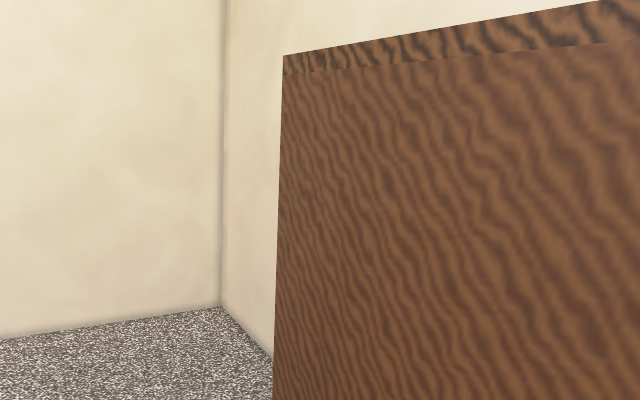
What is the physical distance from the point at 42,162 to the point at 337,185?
4.043 ft

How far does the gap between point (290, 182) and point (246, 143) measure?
62.9 cm

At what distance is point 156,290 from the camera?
2091 millimetres

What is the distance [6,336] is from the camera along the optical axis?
72.63 inches

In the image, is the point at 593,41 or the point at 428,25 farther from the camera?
the point at 428,25

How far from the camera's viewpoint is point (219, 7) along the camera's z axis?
2028 millimetres

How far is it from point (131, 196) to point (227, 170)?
38.7 cm

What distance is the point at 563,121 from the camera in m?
0.651

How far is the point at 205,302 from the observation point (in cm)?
220.7

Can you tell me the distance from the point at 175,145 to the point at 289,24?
2.449 ft

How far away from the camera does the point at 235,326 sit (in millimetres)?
2041

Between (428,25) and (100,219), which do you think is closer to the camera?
(428,25)

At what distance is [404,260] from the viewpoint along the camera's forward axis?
94.1cm

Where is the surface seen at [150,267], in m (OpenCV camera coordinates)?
(-0.686, 0.273, 2.063)

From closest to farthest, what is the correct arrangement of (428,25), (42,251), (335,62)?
(428,25) → (335,62) → (42,251)

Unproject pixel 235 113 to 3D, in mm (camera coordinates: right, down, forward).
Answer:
(-331, -338, 1994)

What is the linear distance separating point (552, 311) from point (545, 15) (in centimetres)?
39.0

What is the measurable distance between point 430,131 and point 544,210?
252mm

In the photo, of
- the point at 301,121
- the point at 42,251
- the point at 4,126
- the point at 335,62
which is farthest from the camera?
the point at 42,251

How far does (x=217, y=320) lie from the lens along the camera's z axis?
209.1cm

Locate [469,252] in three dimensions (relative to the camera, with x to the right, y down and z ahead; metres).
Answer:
(0.235, 0.082, 0.800)

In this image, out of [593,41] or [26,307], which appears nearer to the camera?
[593,41]

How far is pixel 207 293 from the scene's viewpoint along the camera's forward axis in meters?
2.205
